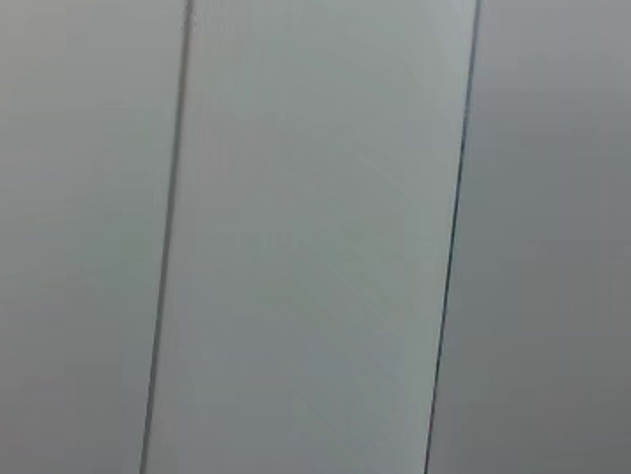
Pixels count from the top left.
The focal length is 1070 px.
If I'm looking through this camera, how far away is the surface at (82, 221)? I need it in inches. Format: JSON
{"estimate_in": 20.0}
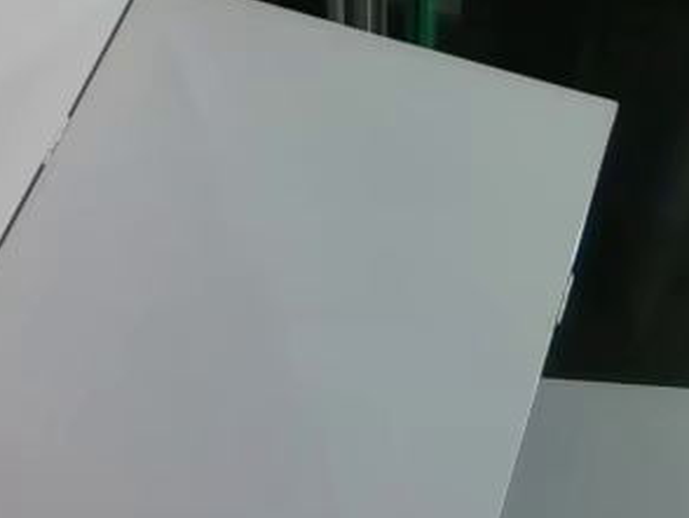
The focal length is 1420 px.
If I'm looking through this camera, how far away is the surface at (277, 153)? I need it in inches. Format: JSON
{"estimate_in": 40.7}
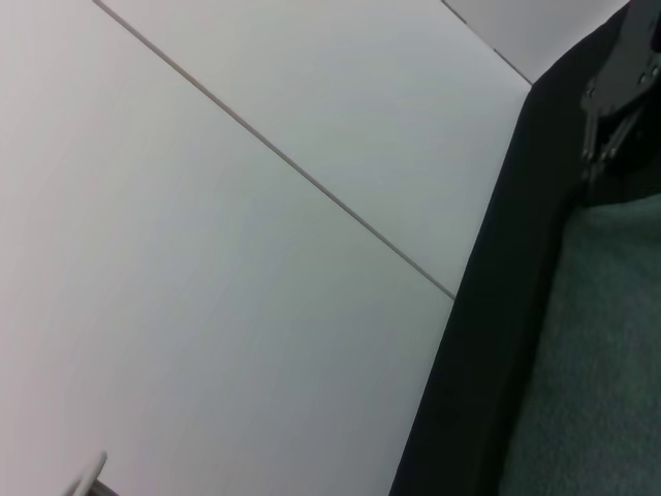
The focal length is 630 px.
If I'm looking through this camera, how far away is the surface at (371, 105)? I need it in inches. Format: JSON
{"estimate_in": 24.0}
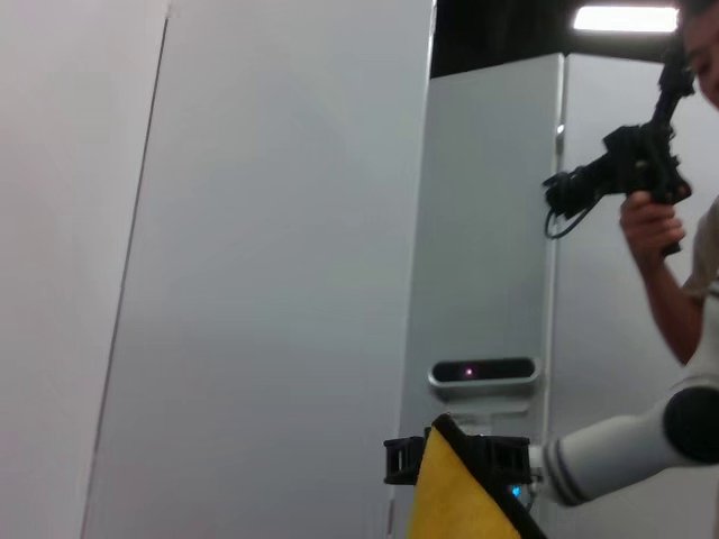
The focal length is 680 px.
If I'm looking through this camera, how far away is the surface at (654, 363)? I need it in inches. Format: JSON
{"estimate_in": 50.7}
